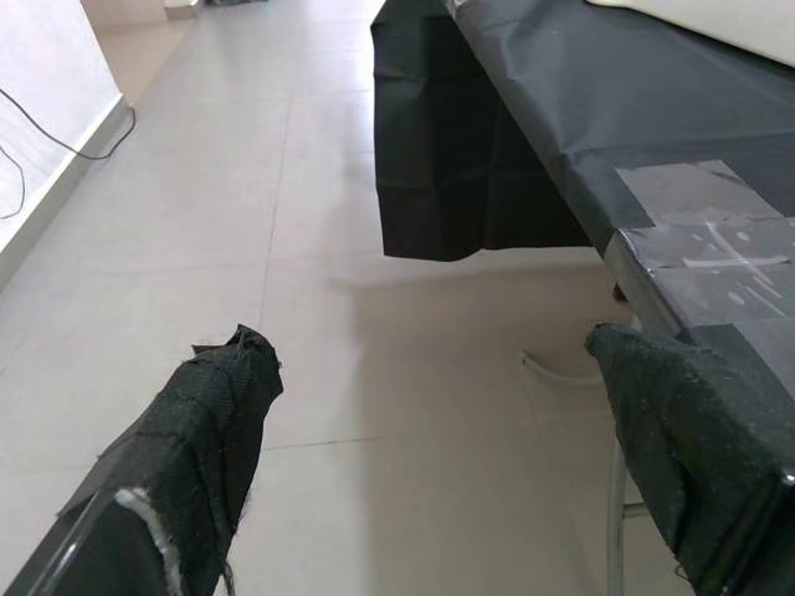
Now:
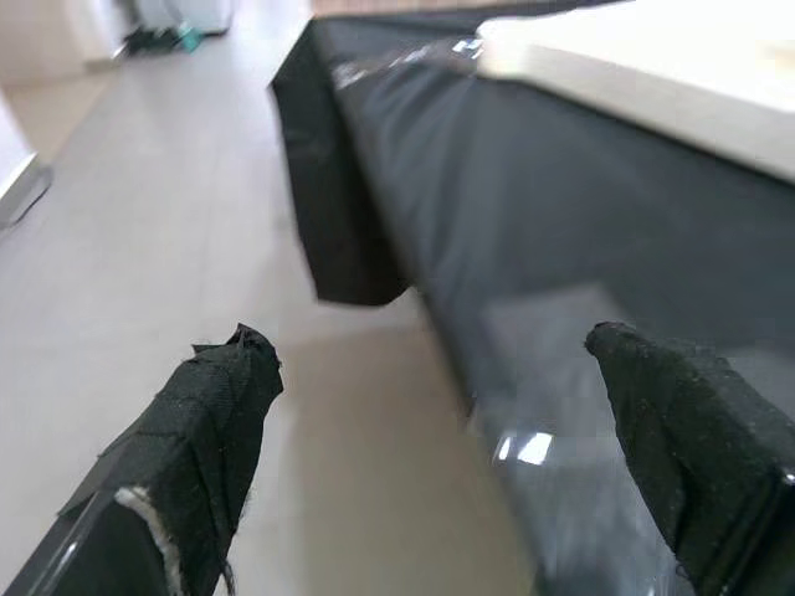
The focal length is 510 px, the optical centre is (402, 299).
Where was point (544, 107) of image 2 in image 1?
[653, 30]
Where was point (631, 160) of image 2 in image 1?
[743, 74]
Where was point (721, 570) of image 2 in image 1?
on the gripper
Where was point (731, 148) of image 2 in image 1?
out of view
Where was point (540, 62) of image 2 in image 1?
out of view
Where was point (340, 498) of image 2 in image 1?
[401, 423]
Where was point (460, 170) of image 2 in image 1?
[576, 78]
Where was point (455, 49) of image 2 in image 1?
out of view
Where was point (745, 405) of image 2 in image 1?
on the gripper
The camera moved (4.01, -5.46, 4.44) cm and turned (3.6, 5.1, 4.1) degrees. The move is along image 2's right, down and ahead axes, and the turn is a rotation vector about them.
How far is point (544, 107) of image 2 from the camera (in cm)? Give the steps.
Same point in image 1: (653, 30)
Lens distortion: small
Corrected for the turn = (653, 30) rotated by (-3.6, -5.1, -4.1) degrees = (575, 64)
Parallax in y = 64 - 107 = -43 px
Pixels from centre = 64 - 299 = -235 px
Depth = (focal length * move down - pixels from centre * move ahead) / parallax = (510 * (-5.46) - (-235) * 4.44) / (-43) = (-2784.6 - (-1043.4)) / (-43) = -1741.2 / (-43) = 40.5 cm
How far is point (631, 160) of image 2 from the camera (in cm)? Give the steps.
Same point in image 1: (743, 74)
Lens distortion: small
Corrected for the turn = (743, 74) rotated by (-3.6, -5.1, -4.1) degrees = (659, 101)
Parallax in y = 101 - 160 = -59 px
Pixels from centre = 101 - 299 = -198 px
Depth = (focal length * move down - pixels from centre * move ahead) / parallax = (510 * (-5.46) - (-198) * 4.44) / (-59) = (-2784.6 - (-879.12)) / (-59) = -1905.48 / (-59) = 32.3 cm
